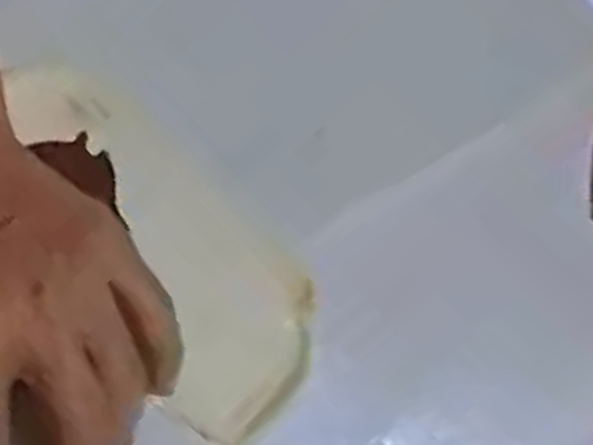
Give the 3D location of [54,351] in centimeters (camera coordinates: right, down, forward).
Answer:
(-7.6, 4.0, 28.4)

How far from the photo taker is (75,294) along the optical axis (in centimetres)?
29.1

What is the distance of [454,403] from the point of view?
1.376 feet

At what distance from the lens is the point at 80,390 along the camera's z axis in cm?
29.2

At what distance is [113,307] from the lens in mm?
302

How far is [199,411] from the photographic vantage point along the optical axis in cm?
35.5

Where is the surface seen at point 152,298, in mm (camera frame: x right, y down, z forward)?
(-50, 26, 319)

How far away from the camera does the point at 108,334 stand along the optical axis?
0.985 feet

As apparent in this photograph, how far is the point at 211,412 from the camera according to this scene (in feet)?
1.169

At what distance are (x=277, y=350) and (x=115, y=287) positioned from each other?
0.282 ft

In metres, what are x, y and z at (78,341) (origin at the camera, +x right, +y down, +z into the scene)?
(-0.070, 0.038, 0.290)

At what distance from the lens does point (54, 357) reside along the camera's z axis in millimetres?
284

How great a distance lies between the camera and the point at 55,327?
0.284 m
